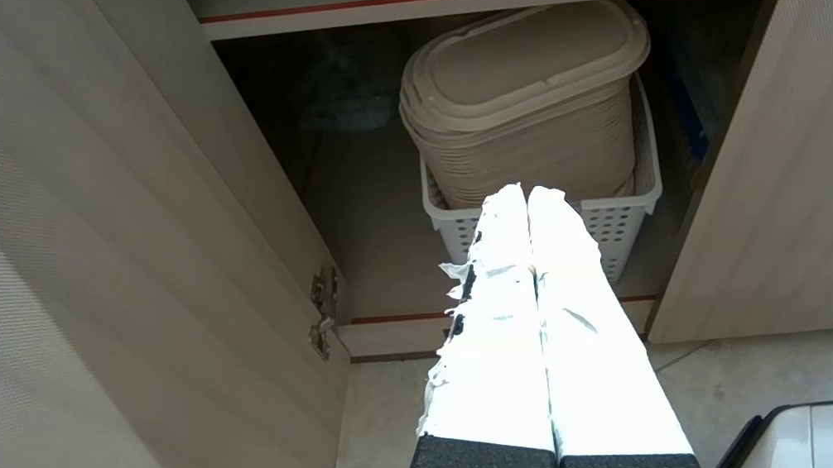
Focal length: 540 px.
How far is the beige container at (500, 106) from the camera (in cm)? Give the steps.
Physical size ≈ 23.3 cm
Edge pixels: (401, 113), (629, 97)
Apparent size = √((629 − 401)² + (113 − 97)²) = 229 px
Depth = focal length × physical size ÷ apparent size = 540 × 23.3 ÷ 229 = 54.9 cm
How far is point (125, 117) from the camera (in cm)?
34.8
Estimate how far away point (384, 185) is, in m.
0.89
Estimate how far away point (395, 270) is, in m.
0.79
